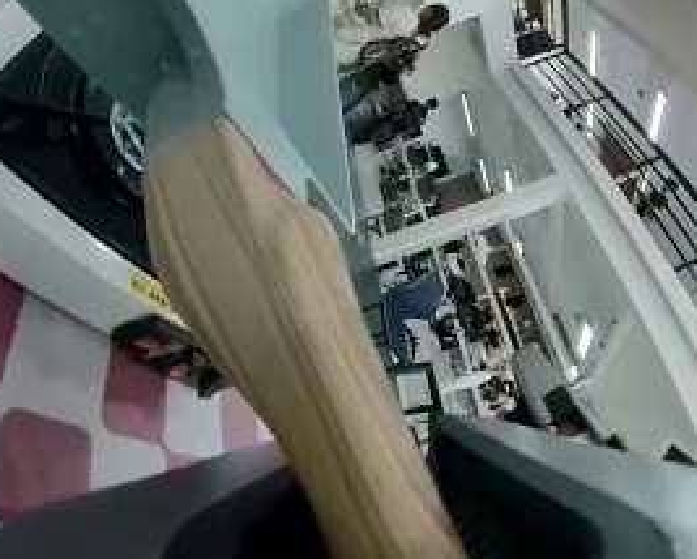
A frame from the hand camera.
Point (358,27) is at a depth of 110.7 in.
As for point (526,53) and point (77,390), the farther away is point (526,53).
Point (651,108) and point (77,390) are 355.6 in apart.
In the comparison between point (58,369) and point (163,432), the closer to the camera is point (58,369).
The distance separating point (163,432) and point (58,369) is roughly 4.2 in.
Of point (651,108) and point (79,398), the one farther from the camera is point (651,108).
